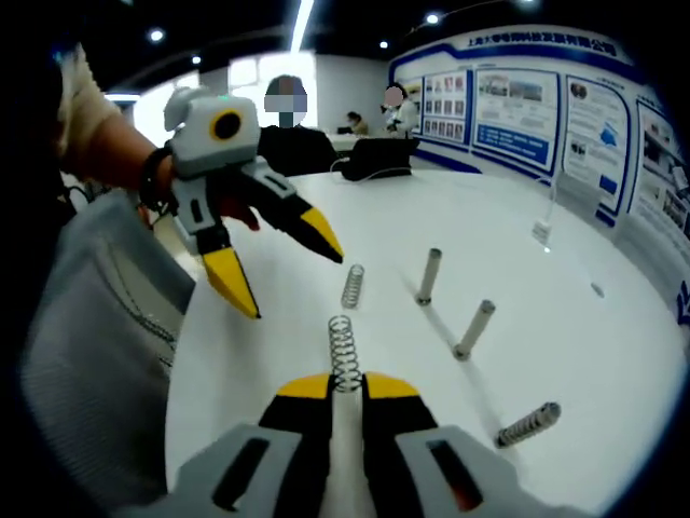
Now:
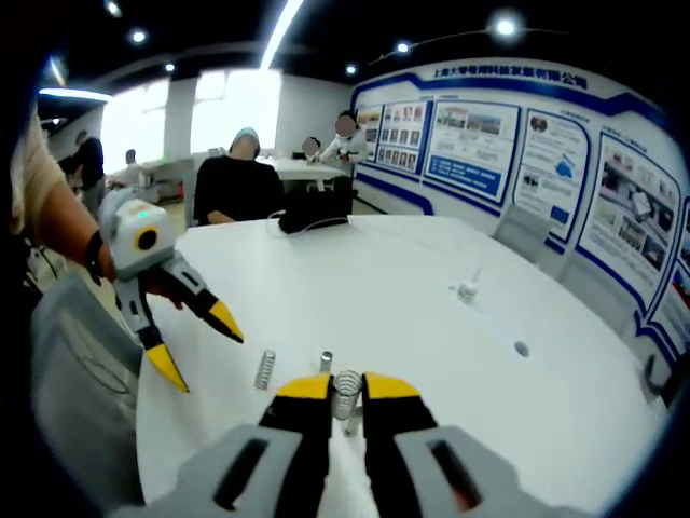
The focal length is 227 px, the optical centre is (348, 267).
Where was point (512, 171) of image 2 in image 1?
[559, 138]
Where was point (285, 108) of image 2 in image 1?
[323, 87]
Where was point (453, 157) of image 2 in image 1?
[499, 125]
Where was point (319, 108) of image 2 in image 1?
[357, 85]
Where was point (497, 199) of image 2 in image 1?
[547, 167]
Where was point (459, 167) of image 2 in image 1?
[507, 136]
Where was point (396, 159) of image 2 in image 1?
[442, 130]
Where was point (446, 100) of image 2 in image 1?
[485, 69]
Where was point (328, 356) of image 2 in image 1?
[437, 253]
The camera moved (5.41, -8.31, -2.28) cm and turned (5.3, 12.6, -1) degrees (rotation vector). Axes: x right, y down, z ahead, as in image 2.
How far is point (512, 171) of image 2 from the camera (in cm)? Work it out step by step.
Same point in image 1: (559, 138)
Lens distortion: too large to triangulate
Estimated depth ≈ 157.9 cm
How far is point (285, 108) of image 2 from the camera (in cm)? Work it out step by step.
Same point in image 1: (323, 87)
Lens distortion: too large to triangulate
Estimated depth ≈ 358.2 cm
